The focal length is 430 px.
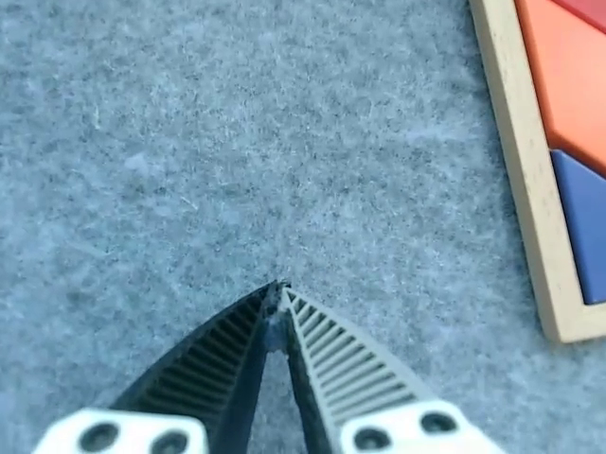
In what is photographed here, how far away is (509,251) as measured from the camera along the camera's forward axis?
0.438 feet

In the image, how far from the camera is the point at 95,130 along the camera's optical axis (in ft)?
0.438

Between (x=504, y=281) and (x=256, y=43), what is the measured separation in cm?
10.8

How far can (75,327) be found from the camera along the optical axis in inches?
5.07

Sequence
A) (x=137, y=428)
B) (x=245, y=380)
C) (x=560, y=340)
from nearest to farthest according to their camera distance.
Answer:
1. (x=137, y=428)
2. (x=245, y=380)
3. (x=560, y=340)

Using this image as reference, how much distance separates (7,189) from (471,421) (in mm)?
158

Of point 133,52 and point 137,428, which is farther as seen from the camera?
point 133,52

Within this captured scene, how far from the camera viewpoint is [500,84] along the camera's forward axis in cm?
13.1

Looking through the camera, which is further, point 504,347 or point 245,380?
point 504,347

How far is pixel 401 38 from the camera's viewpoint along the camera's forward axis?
0.138 m

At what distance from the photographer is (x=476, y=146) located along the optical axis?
0.446 ft

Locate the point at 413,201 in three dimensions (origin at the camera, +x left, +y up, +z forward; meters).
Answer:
(-0.034, 0.008, 0.134)

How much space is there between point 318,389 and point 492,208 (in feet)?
0.276

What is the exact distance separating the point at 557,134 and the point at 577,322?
0.055 meters

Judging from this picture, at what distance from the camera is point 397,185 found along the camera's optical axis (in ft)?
0.441

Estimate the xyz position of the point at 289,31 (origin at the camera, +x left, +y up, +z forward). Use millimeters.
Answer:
(5, 63, 138)

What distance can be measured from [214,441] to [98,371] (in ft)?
0.232

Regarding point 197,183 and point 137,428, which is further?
point 197,183

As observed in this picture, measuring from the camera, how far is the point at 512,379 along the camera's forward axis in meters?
0.130

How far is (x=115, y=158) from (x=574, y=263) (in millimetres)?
142

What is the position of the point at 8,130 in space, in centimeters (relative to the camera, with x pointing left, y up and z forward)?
(9.2, 3.0, 13.4)

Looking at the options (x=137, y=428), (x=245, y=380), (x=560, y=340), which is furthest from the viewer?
(x=560, y=340)

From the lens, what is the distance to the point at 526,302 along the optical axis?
13.2 centimetres
